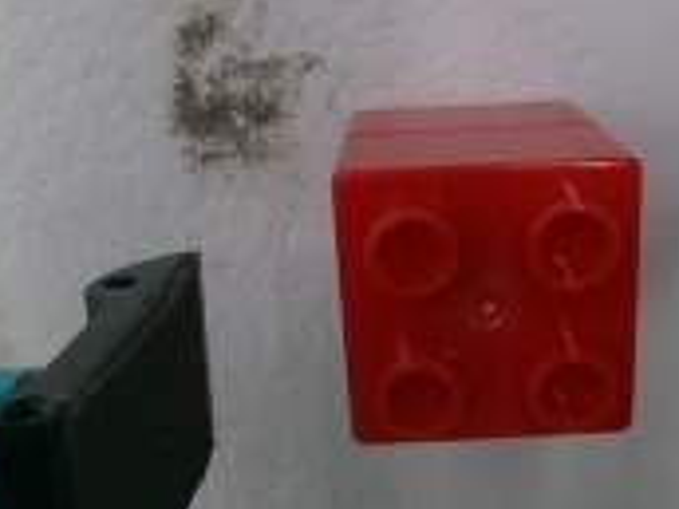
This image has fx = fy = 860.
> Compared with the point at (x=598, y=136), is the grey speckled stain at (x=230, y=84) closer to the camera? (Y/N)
N
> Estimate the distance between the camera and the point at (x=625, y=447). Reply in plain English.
Estimated at 13.6 cm.
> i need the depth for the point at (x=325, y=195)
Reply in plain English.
About 12.7 cm.
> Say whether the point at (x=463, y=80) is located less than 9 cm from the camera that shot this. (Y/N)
N
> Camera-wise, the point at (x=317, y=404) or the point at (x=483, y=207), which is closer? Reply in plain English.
Closer: the point at (x=483, y=207)
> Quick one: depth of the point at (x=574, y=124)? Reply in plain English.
About 10.5 cm.
